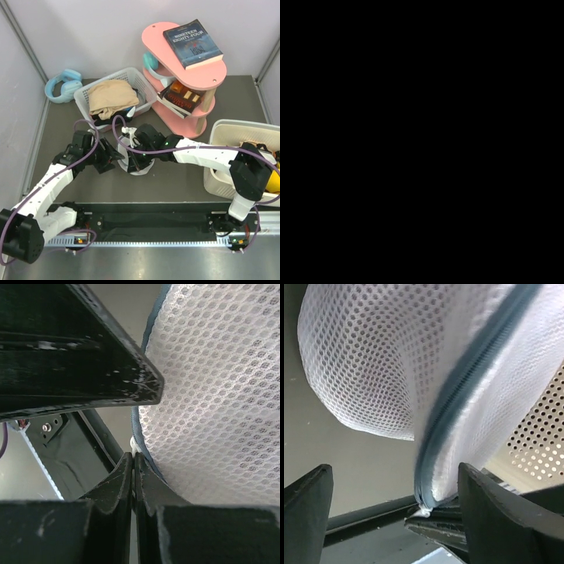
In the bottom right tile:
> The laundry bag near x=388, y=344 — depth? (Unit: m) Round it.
Approx. 0.14 metres
